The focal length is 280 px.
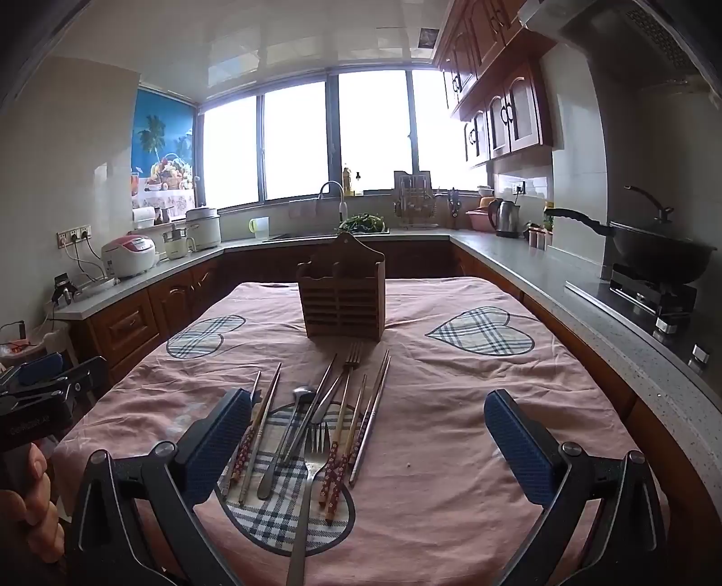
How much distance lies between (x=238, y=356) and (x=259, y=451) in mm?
226

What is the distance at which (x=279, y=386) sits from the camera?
1.204ft

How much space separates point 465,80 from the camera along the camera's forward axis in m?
1.145

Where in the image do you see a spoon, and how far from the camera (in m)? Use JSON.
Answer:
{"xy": [266, 485], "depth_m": 0.214}

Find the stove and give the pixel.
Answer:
(639, 296)

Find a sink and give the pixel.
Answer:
[301,235]

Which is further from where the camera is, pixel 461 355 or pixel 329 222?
pixel 329 222

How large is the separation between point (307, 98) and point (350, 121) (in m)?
0.459

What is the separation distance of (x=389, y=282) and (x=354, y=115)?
191.4cm

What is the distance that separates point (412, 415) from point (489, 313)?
0.337 metres

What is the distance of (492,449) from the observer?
0.781 ft

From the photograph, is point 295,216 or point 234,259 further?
point 295,216

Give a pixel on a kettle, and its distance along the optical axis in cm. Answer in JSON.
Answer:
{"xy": [506, 217], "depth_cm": 143.1}

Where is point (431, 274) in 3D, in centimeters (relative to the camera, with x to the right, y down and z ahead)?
(36.9, -20.1, 156.9)

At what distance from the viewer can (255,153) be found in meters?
2.049

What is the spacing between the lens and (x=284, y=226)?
81.36 inches

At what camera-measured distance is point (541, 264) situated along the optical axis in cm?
78.3

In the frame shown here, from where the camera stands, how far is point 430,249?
1.519 meters

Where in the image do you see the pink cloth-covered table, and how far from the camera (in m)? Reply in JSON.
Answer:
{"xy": [451, 406], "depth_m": 0.306}

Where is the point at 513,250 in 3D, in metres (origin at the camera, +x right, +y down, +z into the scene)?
(0.603, -0.241, 1.018)

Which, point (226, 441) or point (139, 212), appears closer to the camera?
point (226, 441)

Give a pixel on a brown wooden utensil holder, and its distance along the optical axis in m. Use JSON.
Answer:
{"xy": [342, 298], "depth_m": 0.474}

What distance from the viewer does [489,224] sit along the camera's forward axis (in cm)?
163.1
